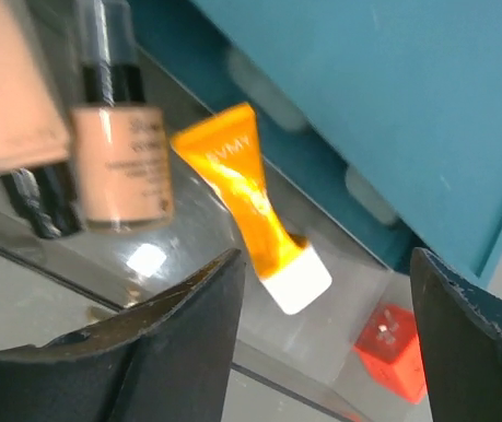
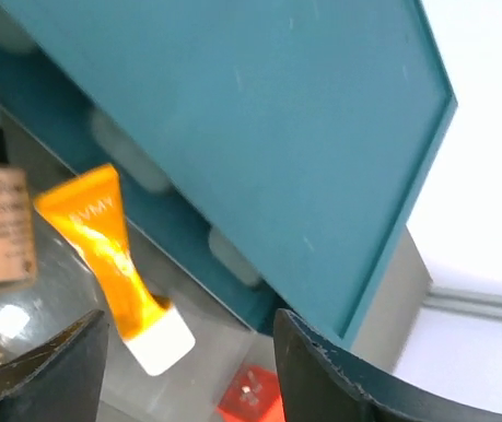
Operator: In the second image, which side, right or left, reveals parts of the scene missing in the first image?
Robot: right
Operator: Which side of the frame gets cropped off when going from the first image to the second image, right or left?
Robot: left
